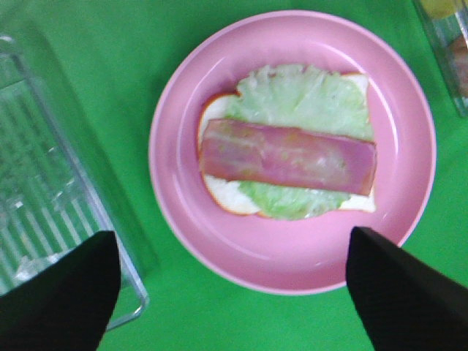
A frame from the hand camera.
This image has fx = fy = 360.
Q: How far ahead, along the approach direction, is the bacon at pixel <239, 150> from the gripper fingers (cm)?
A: 13.9
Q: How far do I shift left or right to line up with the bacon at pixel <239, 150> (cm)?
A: 0.7 right
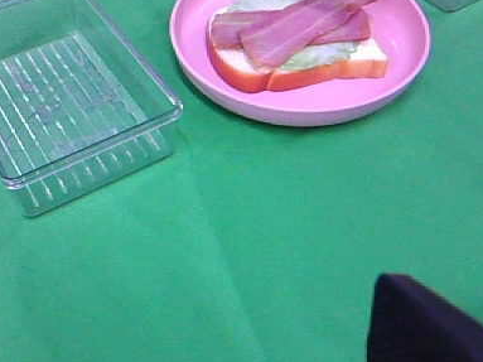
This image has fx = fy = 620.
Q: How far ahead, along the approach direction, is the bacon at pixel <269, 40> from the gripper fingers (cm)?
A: 40.2
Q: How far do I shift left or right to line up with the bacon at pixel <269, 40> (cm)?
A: 8.6 right
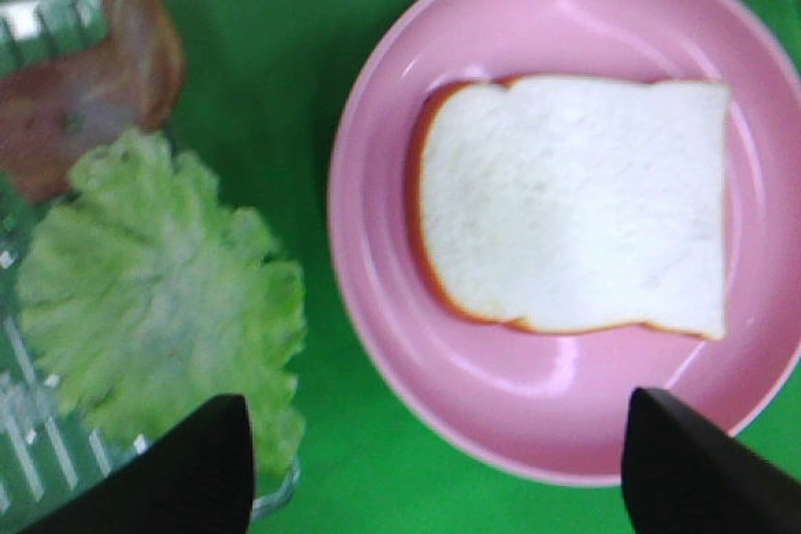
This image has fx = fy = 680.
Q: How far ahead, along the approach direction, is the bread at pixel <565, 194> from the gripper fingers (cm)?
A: 14.2
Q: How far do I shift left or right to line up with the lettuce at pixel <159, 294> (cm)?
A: 8.6 left
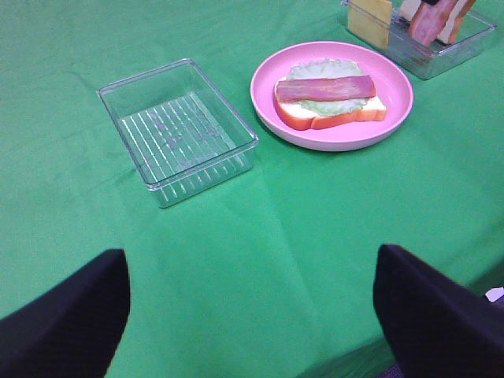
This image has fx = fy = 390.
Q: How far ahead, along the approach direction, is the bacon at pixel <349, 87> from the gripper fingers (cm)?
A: 41.5
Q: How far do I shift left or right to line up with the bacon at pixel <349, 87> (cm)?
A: 13.6 right
